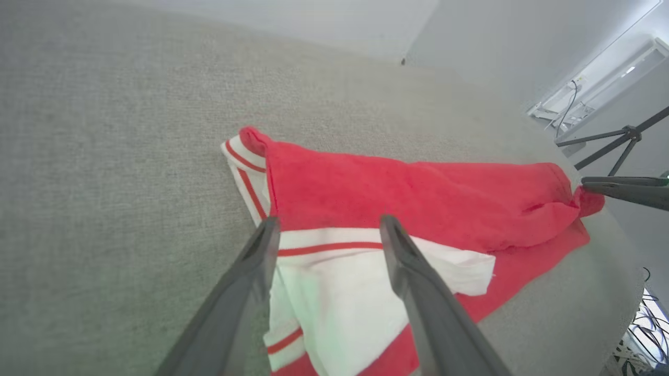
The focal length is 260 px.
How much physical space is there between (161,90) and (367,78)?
0.228m

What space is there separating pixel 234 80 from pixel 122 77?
0.262 ft

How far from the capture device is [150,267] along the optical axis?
0.125 metres

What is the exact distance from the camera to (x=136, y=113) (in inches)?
6.54

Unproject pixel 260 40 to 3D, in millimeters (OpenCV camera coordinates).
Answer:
(-81, -151, 279)

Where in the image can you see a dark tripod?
(622, 141)

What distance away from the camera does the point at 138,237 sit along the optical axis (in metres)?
0.129

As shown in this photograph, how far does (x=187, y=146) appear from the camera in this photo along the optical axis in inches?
6.60

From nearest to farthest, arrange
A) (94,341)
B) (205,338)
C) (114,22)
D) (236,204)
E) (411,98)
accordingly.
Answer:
(205,338), (94,341), (236,204), (114,22), (411,98)

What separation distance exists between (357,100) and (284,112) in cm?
9.6

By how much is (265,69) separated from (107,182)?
167mm

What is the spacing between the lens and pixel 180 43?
0.224 m

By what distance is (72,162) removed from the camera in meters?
0.135

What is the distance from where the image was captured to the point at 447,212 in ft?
0.698

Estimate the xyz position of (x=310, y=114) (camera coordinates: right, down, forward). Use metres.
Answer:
(-0.022, -0.059, 0.235)

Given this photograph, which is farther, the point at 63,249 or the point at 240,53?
the point at 240,53

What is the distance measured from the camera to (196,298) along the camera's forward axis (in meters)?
0.126
